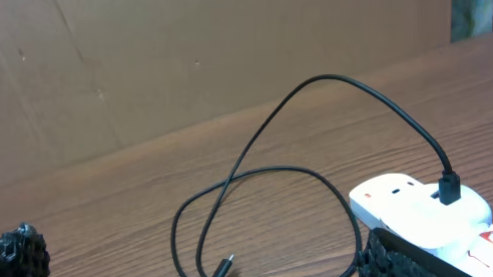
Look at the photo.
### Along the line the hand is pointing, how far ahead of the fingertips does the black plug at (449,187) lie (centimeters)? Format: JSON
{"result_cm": 12.3}

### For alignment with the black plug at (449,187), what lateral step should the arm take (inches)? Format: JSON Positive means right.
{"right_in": 6.8}

